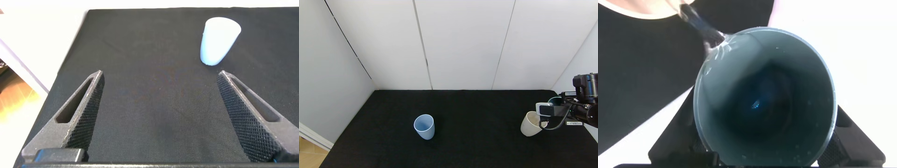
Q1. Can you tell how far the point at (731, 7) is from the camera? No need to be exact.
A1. Approx. 30 centimetres.

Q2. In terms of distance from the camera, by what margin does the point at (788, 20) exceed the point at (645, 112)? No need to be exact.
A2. Approx. 15 centimetres.

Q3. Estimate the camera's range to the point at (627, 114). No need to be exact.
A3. Approx. 28 centimetres.

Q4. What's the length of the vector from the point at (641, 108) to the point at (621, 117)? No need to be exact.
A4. Approx. 3 centimetres.

